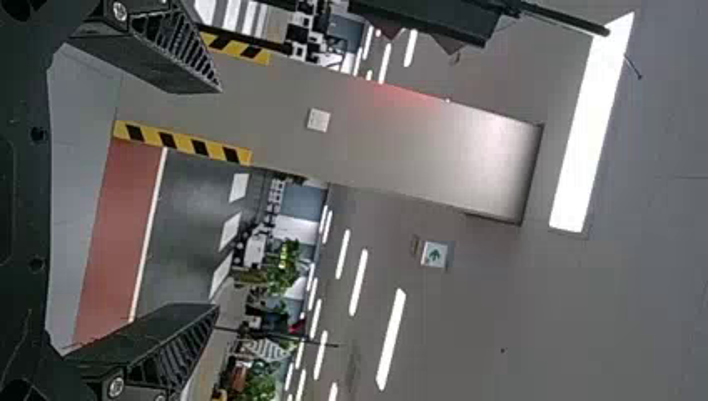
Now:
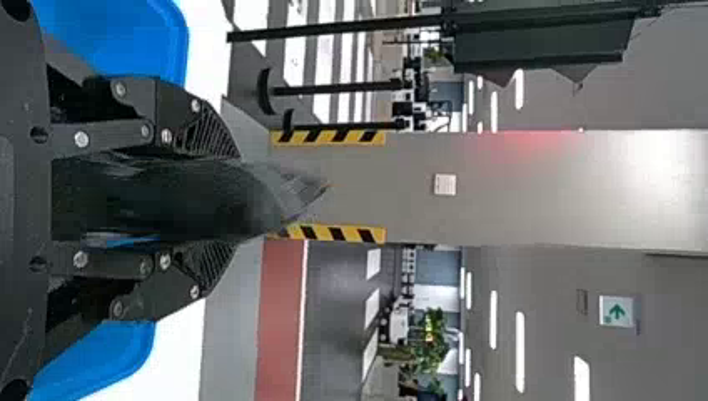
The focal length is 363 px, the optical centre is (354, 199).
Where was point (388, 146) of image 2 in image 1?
[270, 68]
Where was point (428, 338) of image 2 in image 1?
[281, 265]
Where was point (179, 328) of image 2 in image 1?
out of view
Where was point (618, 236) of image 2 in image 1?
[447, 194]
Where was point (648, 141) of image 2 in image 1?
[488, 122]
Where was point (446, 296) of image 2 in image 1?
[306, 230]
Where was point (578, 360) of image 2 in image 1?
[399, 291]
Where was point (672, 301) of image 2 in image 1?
[471, 250]
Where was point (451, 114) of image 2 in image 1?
[345, 54]
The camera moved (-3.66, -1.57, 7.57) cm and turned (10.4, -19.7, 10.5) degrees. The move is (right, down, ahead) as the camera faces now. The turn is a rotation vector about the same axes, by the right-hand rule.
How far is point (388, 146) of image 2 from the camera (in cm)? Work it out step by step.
Match in image 1: (270, 68)
Lens distortion: small
With the camera's turn undone = (270, 68) rotated by (-10.4, 19.7, -10.5) degrees = (382, 146)
Disparity in x = 382 - 388 = -6 px, too small to triangulate
Estimated depth: about 230.0 cm
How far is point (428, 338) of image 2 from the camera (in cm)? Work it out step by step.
Match in image 1: (281, 265)
Lens distortion: small
With the camera's turn undone = (281, 265) rotated by (-10.4, 19.7, -10.5) degrees = (427, 337)
Disparity in x = 427 - 428 = -1 px, too small to triangulate
Estimated depth: about 893.4 cm
